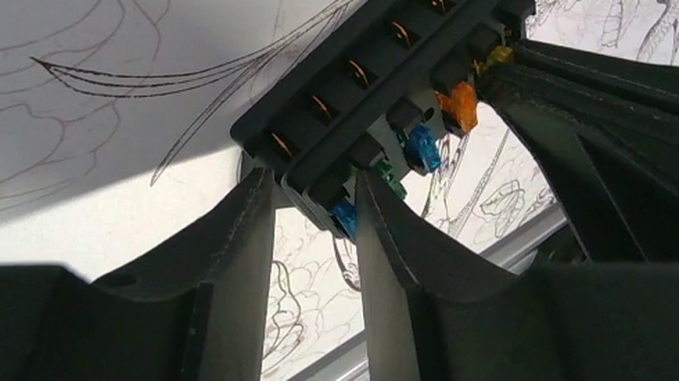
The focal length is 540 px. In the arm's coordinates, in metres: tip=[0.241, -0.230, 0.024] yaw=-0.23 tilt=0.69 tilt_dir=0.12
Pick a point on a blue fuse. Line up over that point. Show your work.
Blue fuse: pixel (421, 143)
Going straight down, the gripper lands at: (296, 179)
Error right in the picture ≈ 0.038 m
Error up in the picture ≈ 0.001 m
Picture right, in the arm's axes = (cos(yaw), sin(yaw)) = (cos(-0.23), sin(-0.23)) = (0.974, -0.228)
Picture up, in the arm's axes = (-sin(yaw), cos(yaw)) = (0.228, 0.974)
Move = error right · picture right + error up · picture up = 0.038 · (0.974, -0.228) + 0.001 · (0.228, 0.974) = (0.037, -0.008) m
Goal = tip + move = (0.241, -0.230) + (0.037, -0.008) = (0.278, -0.238) m
Distance to move = √(0.037² + (-0.008)²) = 0.038 m
Lined up to begin with (within 0.02 m)? 0.038 ≥ 0.02, so no
